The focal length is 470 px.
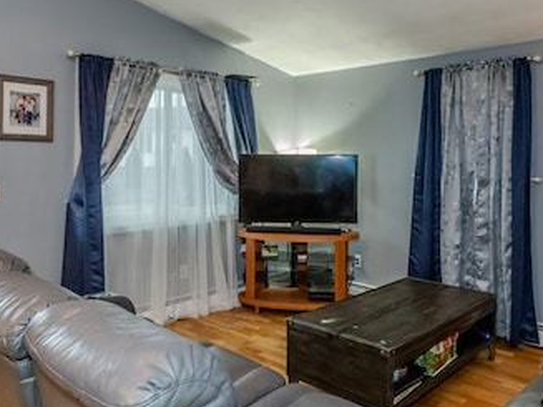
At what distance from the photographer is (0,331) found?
1256mm

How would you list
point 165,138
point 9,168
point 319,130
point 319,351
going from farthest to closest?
point 319,130 → point 165,138 → point 9,168 → point 319,351

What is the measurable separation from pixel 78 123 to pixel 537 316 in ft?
11.9

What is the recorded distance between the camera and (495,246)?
351 cm

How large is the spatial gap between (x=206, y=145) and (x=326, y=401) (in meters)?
2.82

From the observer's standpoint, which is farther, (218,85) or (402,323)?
(218,85)

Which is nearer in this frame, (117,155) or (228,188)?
(117,155)

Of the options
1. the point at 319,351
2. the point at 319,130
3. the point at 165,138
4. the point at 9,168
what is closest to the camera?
the point at 319,351

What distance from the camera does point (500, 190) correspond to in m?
3.45

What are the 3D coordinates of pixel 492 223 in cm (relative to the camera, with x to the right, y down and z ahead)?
(170, 15, 352)

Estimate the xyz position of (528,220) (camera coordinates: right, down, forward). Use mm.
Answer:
(1898, 117, 3349)

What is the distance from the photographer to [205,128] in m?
4.13

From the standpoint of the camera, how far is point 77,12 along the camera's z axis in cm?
343

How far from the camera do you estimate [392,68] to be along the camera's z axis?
13.6ft

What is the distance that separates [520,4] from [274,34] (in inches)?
75.6

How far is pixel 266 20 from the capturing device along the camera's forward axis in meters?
3.64

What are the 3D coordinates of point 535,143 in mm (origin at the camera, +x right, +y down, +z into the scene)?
(1974, -448, 3341)

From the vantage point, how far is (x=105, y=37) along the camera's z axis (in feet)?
11.8

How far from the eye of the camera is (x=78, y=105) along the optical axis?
3491mm

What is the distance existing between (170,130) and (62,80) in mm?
891

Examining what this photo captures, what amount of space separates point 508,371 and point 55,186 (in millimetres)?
3294

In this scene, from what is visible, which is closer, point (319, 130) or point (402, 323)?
point (402, 323)

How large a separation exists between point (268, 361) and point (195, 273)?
122 centimetres
